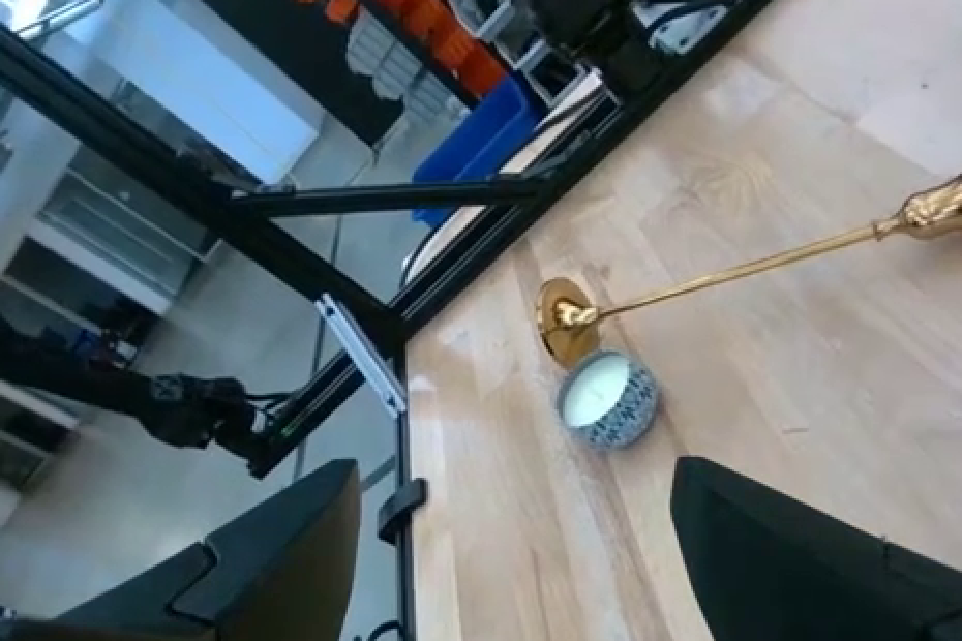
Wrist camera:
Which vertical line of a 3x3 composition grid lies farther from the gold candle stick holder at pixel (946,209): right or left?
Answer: left
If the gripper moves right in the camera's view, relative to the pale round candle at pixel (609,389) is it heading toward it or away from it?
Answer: toward it
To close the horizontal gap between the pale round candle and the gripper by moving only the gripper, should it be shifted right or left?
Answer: right
